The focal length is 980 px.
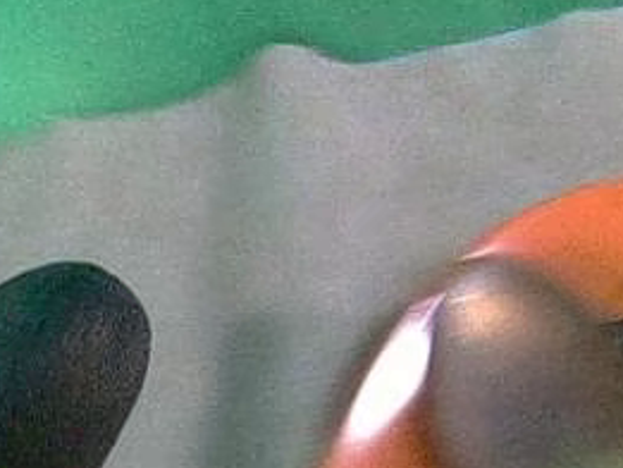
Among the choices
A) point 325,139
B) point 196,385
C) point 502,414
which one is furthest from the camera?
point 325,139

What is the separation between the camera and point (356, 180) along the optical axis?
0.236 m

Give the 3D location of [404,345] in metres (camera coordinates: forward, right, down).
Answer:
(0.191, 0.018, 0.022)

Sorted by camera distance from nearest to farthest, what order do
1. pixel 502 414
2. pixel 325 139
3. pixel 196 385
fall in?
pixel 502 414 → pixel 196 385 → pixel 325 139

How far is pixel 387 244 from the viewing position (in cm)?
21.9

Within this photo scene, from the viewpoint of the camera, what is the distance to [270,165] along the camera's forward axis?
0.805 feet

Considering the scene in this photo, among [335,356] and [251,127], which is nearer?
[335,356]

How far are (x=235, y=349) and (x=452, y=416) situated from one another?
5.3 centimetres

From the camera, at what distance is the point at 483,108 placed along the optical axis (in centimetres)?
24.4

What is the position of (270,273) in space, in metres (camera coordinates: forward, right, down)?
(0.221, -0.009, 0.009)

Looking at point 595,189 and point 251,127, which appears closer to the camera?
point 595,189

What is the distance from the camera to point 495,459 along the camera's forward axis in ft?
0.558

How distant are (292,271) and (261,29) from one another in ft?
0.233

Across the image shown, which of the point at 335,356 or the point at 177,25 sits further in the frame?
the point at 177,25

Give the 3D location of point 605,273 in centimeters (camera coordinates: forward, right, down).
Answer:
(19.3, 5.9, 0.8)

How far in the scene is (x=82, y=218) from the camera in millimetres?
250

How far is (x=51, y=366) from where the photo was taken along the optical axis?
79 millimetres

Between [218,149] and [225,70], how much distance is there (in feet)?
0.074

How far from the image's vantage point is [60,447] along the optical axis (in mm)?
78

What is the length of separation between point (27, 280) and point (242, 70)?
0.579ft

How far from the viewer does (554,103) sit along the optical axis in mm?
240

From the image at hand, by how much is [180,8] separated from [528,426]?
139 millimetres

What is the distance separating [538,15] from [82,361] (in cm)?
20.4
